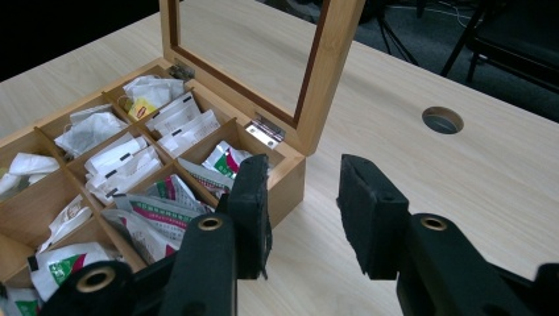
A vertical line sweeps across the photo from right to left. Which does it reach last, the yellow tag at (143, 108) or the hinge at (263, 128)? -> the yellow tag
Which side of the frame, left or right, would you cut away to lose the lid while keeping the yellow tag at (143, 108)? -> right
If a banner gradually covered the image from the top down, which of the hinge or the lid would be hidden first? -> the lid
